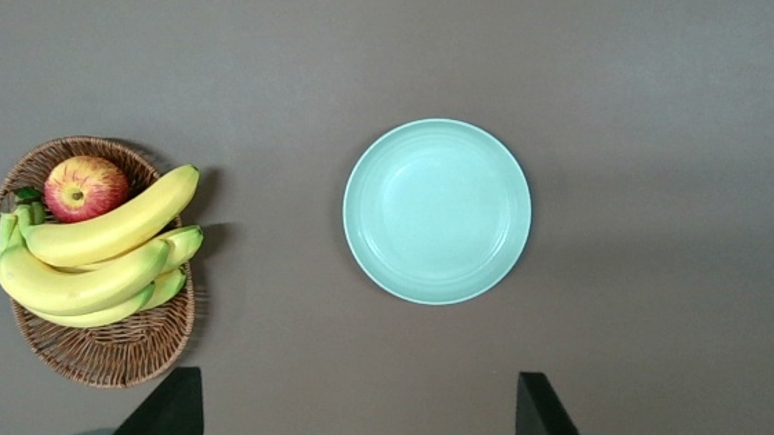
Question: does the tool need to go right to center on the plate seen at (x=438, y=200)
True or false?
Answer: true

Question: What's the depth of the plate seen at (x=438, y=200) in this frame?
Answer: approx. 582 mm

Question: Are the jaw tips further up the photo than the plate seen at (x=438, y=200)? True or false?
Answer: false

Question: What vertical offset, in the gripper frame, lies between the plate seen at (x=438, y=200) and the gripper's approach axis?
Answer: 24 mm up

